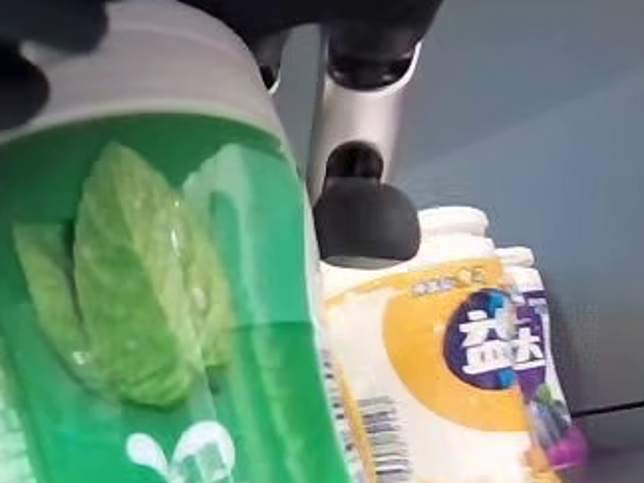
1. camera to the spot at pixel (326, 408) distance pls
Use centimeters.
about 7.4 centimeters
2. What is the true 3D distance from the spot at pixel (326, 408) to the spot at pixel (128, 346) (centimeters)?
about 2.5 centimeters
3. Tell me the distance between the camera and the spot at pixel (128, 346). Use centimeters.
about 6.2 centimeters
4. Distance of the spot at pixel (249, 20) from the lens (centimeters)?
about 9.3 centimeters
